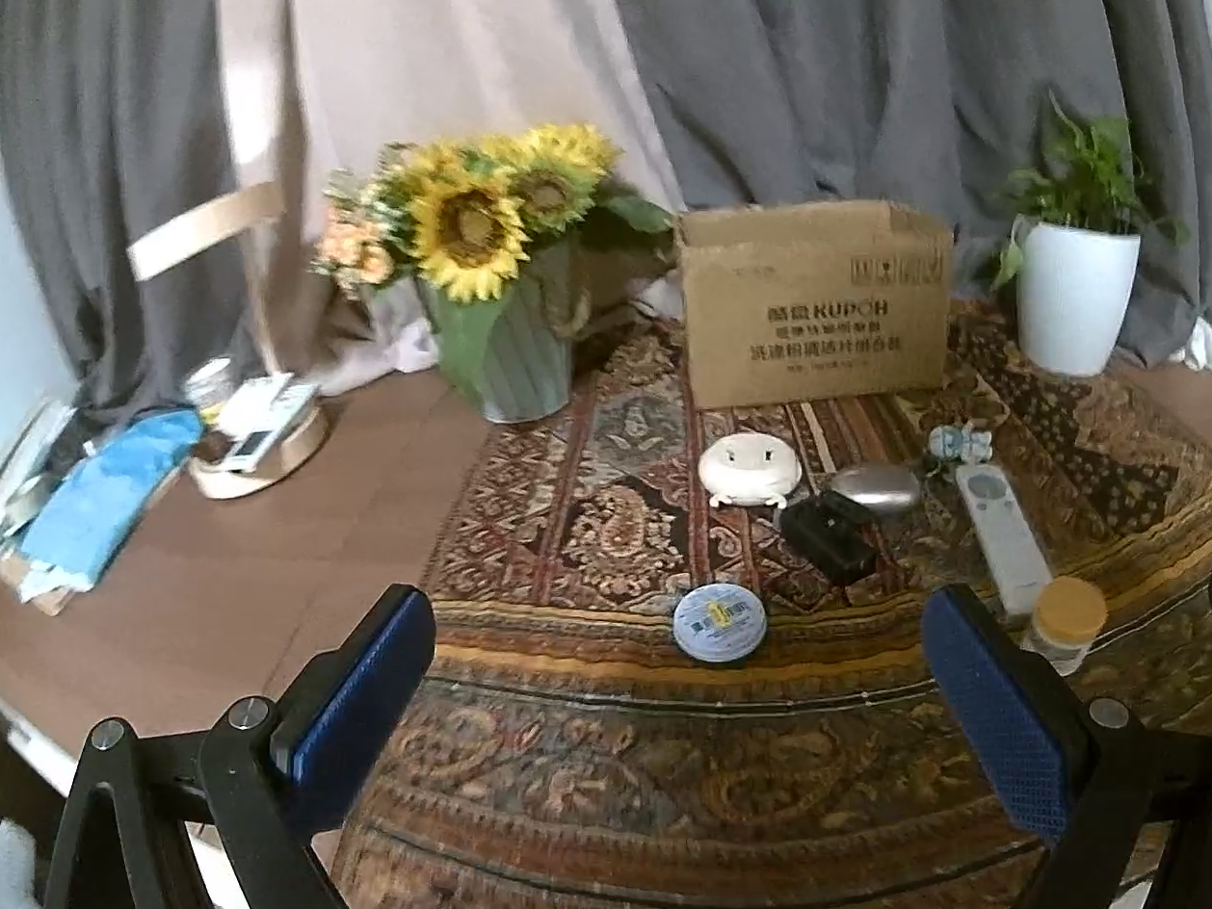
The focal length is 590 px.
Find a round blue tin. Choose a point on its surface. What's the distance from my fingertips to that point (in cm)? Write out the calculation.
Where the fingertips would meet: pixel (676, 573), depth ≈ 13.1 cm
Round blue tin: pixel (719, 624), depth ≈ 29.6 cm
Ahead = object depth - fingertip depth = 29.6 - 13.1 = 16.5 cm
Right of the fingertips ≈ 2.2 cm
Down from the fingertips ≈ 7.2 cm
Total distance = √(ahead² + right² + down²) = √(16.5² + 2.2² + 7.2²) = 18.1 cm
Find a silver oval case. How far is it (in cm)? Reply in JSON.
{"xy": [875, 489], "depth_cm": 36.6}
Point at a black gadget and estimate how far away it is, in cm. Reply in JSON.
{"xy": [827, 537], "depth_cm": 34.1}
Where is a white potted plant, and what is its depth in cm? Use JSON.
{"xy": [1075, 297], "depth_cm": 46.3}
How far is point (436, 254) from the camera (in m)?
0.391
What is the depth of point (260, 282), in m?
0.572
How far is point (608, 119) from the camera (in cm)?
54.1
